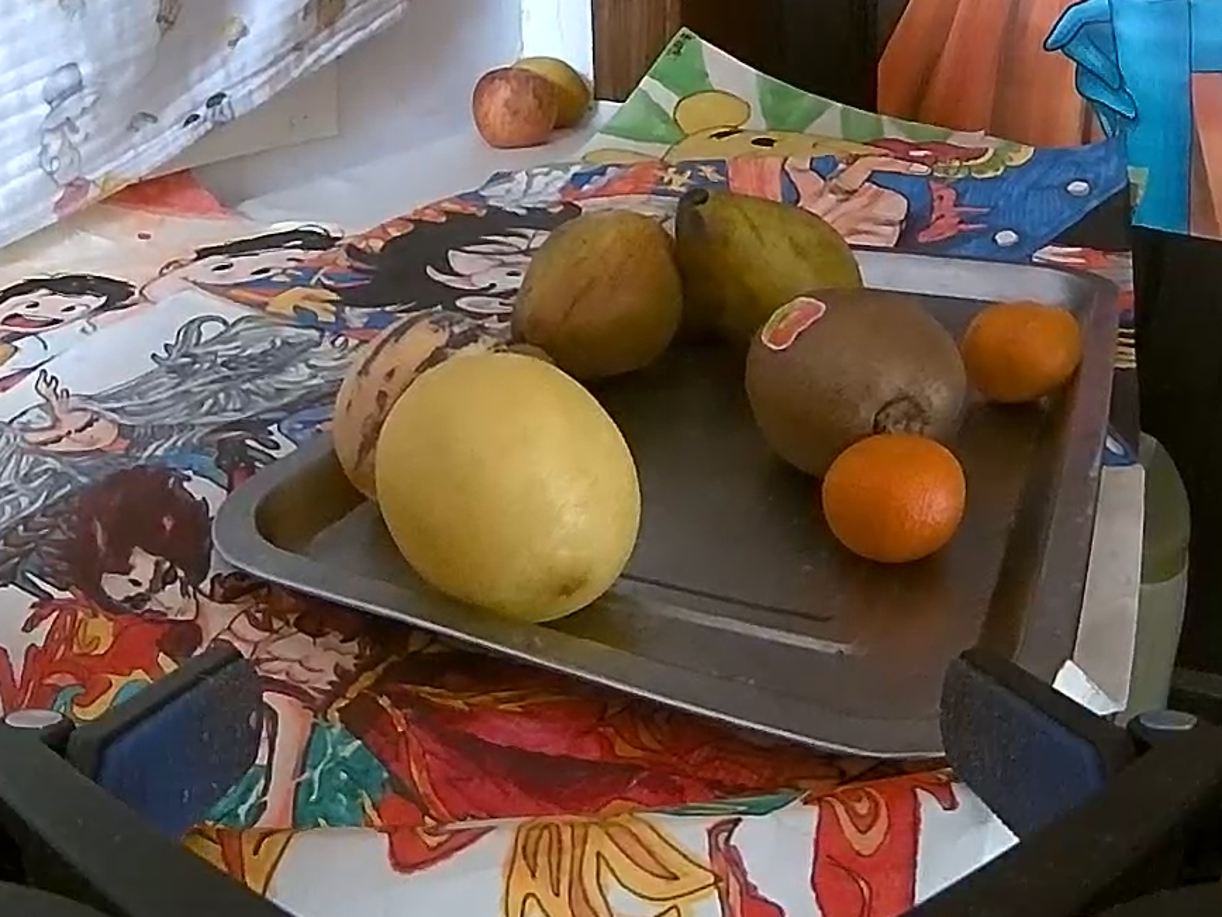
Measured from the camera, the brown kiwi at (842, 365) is 25.9cm away.
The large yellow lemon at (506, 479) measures 5.9cm across.
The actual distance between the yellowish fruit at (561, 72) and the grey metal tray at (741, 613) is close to 63.0cm.
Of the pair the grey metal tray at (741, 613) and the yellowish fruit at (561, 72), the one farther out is the yellowish fruit.
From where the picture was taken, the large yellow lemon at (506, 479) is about 20.8cm away.
